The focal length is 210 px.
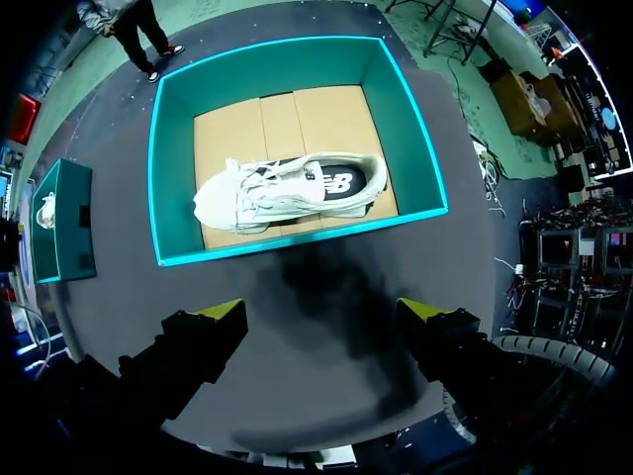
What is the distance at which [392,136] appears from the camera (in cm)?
31.3

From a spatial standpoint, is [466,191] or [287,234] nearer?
[287,234]

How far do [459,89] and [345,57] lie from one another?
5.992 ft

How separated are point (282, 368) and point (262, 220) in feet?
0.971

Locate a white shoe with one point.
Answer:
[288,191]

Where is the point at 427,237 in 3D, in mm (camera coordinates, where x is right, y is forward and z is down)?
(210, 376, 18)

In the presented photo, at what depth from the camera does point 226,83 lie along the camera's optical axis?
0.275 meters

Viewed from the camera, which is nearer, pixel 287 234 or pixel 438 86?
pixel 287 234

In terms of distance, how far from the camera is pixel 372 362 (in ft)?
1.174

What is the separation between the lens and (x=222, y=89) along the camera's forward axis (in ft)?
0.937

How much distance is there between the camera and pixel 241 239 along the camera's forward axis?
1.100ft

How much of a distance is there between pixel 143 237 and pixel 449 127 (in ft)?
2.400

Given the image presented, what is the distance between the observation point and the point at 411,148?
10.64 inches

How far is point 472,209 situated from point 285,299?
44.6cm

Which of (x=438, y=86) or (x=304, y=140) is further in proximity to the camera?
(x=438, y=86)

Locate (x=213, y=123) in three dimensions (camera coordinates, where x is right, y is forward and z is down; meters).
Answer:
(-0.212, 0.335, -0.205)

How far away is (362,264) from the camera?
0.362 m

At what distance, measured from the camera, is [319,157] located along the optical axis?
0.267 metres
